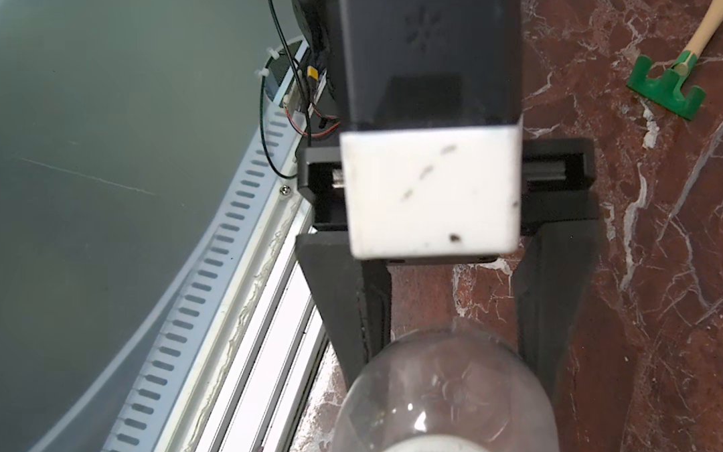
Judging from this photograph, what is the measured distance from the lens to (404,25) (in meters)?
0.075

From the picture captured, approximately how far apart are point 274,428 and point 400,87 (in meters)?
0.339

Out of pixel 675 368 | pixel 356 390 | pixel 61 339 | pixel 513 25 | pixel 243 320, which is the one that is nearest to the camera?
pixel 513 25

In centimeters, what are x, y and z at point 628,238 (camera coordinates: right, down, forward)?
(24.0, 0.9, 36.9)

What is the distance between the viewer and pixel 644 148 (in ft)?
1.334

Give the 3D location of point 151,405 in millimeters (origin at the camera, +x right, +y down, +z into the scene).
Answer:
(-161, 135, 388)

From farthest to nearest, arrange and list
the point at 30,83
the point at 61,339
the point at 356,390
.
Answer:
the point at 30,83 → the point at 61,339 → the point at 356,390

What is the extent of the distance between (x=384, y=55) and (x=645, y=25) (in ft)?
1.753

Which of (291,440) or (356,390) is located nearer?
(356,390)

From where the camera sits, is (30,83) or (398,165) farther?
(30,83)

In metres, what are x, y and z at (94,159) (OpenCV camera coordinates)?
(-0.248, -0.055, 0.511)

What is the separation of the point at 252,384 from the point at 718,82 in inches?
20.77

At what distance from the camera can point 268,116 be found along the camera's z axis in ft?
1.629

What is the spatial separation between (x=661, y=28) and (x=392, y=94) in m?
0.540

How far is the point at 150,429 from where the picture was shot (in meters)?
0.379

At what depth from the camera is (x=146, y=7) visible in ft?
1.962

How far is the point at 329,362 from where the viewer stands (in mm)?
375

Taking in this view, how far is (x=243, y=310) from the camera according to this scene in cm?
40.6

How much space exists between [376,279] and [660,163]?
370mm

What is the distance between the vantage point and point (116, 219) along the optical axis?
0.476m

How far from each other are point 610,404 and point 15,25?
28.24 inches

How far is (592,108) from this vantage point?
437 mm

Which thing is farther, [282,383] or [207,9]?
[207,9]
